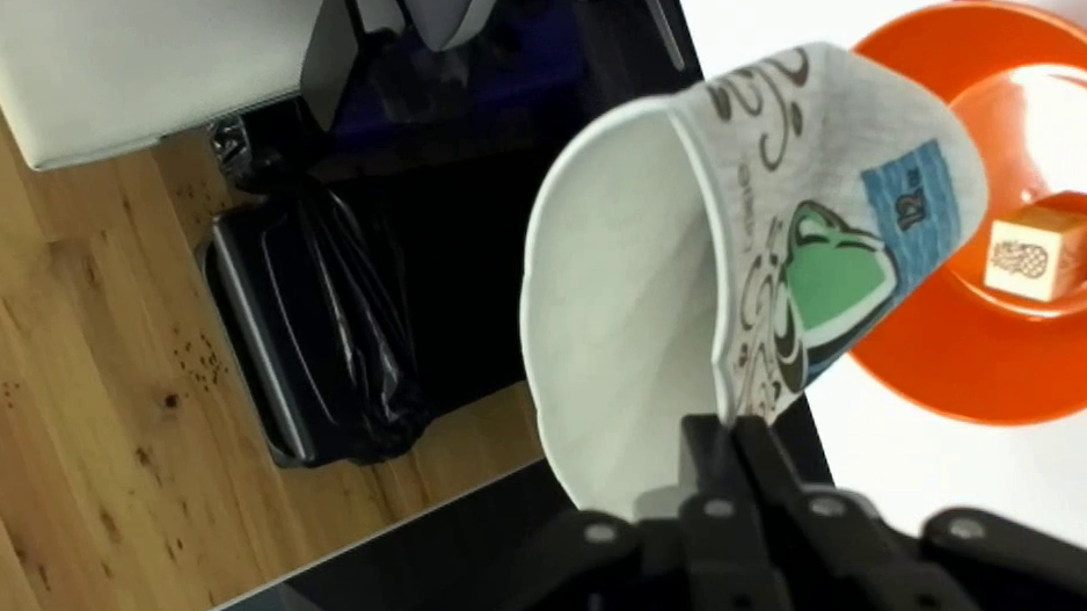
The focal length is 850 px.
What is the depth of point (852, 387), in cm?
51.9
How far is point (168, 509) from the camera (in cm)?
153.3
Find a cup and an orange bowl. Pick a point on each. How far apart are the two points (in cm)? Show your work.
Cup: at (763, 197), depth: about 15.7 cm
Orange bowl: at (1000, 359), depth: about 39.0 cm
Offset in the image plane: about 16.3 cm
Depth offset = 39.0 - 15.7 = 23.3 cm
Distance = sqrt(offset in the image plane^2 + depth offset^2) = sqrt(16.3^2 + 23.3^2) = 28.4 cm
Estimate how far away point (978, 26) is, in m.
0.33
